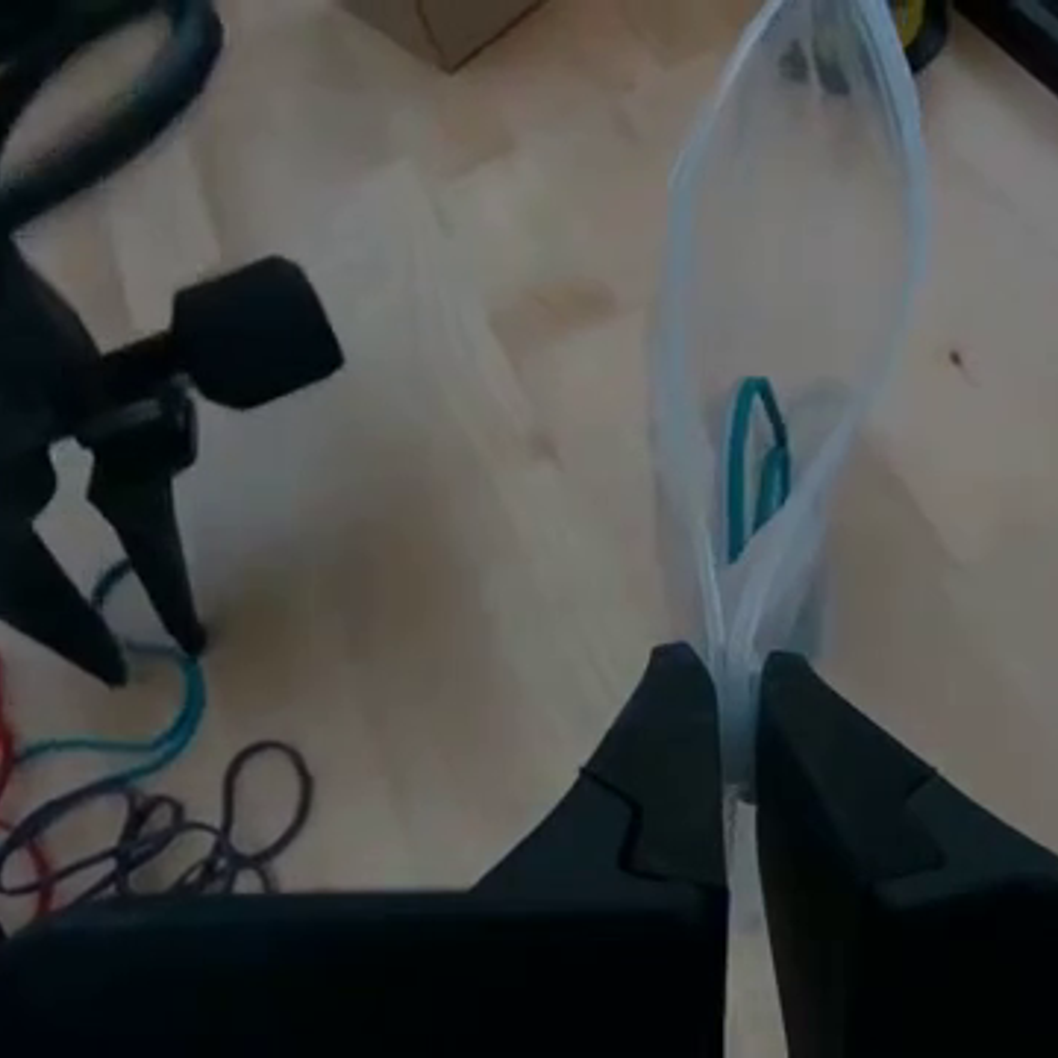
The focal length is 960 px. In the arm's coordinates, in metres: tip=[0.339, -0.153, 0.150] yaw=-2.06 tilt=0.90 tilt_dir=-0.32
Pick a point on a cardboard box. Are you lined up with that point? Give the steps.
Cardboard box: at (448, 45)
Where the gripper would land, going straight down: (797, 904)
Error right in the picture ≈ -0.115 m
Error up in the picture ≈ 0.340 m
Picture right, in the arm's axes = (cos(yaw), sin(yaw)) = (cos(-2.06), sin(-2.06)) = (-0.470, -0.883)
Picture up, in the arm's axes = (-sin(yaw), cos(yaw)) = (0.883, -0.470)
Move = error right × picture right + error up × picture up = -0.115 × (-0.470, -0.883) + 0.340 × (0.883, -0.470) = (0.354, -0.058) m
New position = tip + move = (0.339, -0.153) + (0.354, -0.058) = (0.693, -0.211) m
Length of the move = √(0.354² + (-0.058)²) = 0.359 m
Lined up (within 0.02 m)? 0.359 ≥ 0.02, so no
